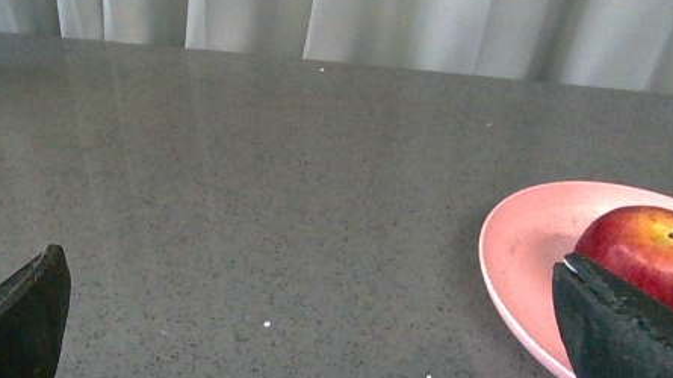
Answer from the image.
If the hand keeps moving straight where it points, how far until the fingertips are level with the apple seen at (649,245) (cm)? Leave out the unit.
20.4
Gripper needs to go left or right to reach the apple seen at (649,245)?
right
